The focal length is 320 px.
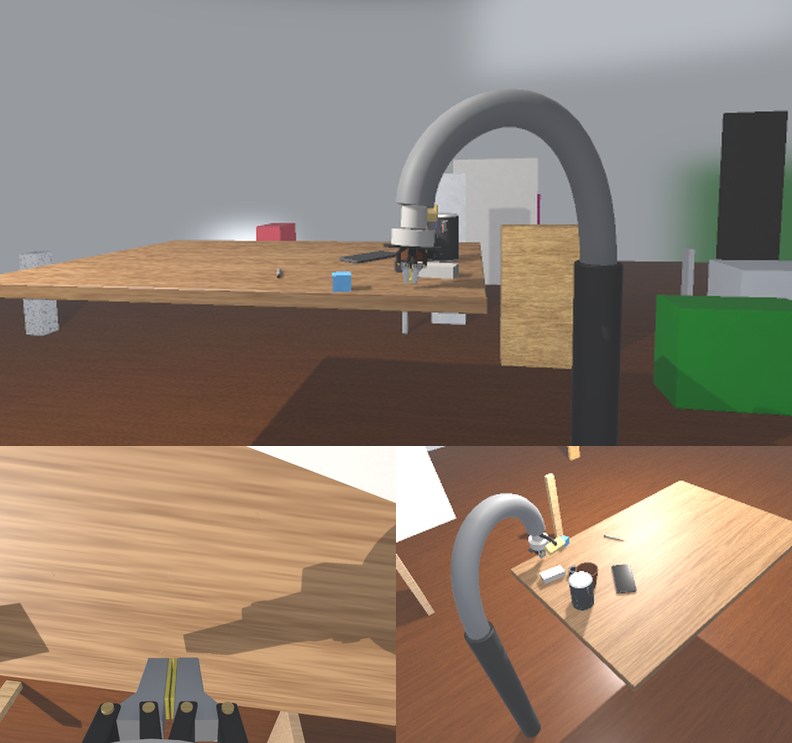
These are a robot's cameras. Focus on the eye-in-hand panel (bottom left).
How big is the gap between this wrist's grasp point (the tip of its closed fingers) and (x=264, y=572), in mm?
60

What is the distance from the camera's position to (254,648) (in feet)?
0.50

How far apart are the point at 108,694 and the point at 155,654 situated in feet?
4.37

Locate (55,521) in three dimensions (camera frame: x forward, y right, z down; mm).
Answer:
(122, -55, -28)

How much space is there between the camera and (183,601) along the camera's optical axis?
0.14m

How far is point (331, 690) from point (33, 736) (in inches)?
71.43

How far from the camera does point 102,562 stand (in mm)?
131

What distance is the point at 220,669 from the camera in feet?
0.53

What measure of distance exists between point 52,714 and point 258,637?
160.6 cm

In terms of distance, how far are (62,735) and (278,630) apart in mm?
1739

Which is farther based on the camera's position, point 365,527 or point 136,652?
point 136,652

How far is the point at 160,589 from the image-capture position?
0.14 meters

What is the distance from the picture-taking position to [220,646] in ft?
0.50

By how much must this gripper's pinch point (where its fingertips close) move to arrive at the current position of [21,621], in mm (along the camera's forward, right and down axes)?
(5, -74, -21)

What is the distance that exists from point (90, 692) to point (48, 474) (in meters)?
1.42

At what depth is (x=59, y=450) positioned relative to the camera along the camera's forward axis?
0.353 ft

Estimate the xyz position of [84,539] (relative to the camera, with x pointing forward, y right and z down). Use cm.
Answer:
(12.6, -4.5, -2.2)

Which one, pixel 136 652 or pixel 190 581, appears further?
pixel 136 652

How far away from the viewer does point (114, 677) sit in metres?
0.17

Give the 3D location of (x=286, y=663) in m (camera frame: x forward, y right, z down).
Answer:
(0.156, 0.044, 0.034)

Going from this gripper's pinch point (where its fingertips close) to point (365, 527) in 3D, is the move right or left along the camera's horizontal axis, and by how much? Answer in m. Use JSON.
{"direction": "right", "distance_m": 0.073}

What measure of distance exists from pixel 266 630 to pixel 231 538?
4.9 centimetres

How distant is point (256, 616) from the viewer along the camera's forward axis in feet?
0.46
